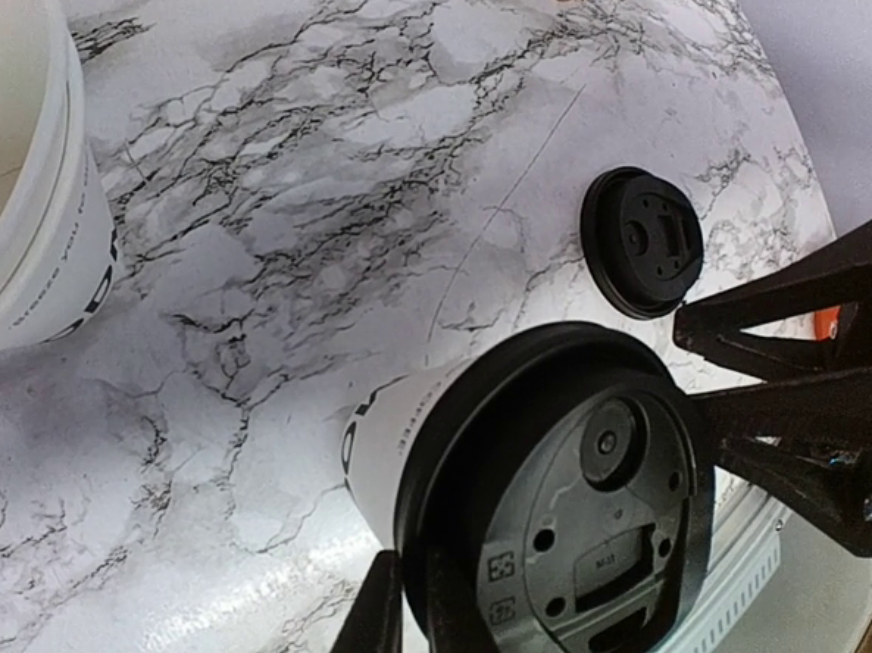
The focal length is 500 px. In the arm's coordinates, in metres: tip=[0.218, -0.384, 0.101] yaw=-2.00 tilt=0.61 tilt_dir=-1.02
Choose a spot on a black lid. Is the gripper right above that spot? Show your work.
Black lid: at (641, 233)
Spot straight below the gripper: (319, 460)
Gap right in the picture ~ 0.169 m
Gap up in the picture ~ 0.102 m
Picture right, in the arm's axes = (cos(yaw), sin(yaw)) = (cos(-2.00), sin(-2.00)) = (-0.416, -0.909)
Picture up, in the arm's axes = (-sin(yaw), cos(yaw)) = (0.909, -0.416)
Move = gap right * picture right + gap up * picture up = 0.169 * (-0.416, -0.909) + 0.102 * (0.909, -0.416) = (0.022, -0.196) m
Goal = tip + move = (0.218, -0.384) + (0.022, -0.196) = (0.240, -0.580) m
Length of the move = sqrt(0.022**2 + (-0.196)**2) = 0.197 m
Lined up (within 0.02 m)? 0.197 >= 0.02, so no
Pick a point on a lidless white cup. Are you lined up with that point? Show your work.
Lidless white cup: at (30, 249)
Spot straight below the gripper: (319, 460)
Gap right in the picture ~ -0.073 m
Gap up in the picture ~ 0.062 m
Picture right, in the arm's axes = (cos(yaw), sin(yaw)) = (cos(-2.00), sin(-2.00)) = (-0.416, -0.909)
Picture up, in the arm's axes = (-sin(yaw), cos(yaw)) = (0.909, -0.416)
Move = gap right * picture right + gap up * picture up = -0.073 * (-0.416, -0.909) + 0.062 * (0.909, -0.416) = (0.087, 0.041) m
Goal = tip + move = (0.218, -0.384) + (0.087, 0.041) = (0.305, -0.343) m
Length of the move = sqrt(0.087**2 + 0.041**2) = 0.096 m
Lined up (within 0.02 m)? 0.096 >= 0.02, so no
